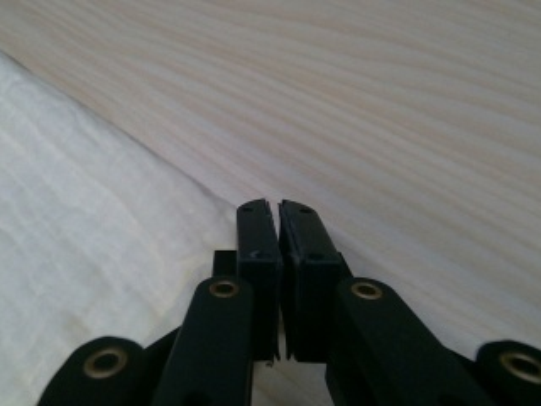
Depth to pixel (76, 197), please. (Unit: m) 0.12 meters.
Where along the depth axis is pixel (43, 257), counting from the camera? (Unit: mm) 113 millimeters.
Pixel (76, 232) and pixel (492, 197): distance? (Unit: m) 0.14 meters.
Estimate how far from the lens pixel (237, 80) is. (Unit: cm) 15 centimeters.
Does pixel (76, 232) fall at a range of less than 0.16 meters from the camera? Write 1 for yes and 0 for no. 1
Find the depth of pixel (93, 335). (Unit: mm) 102 millimeters.
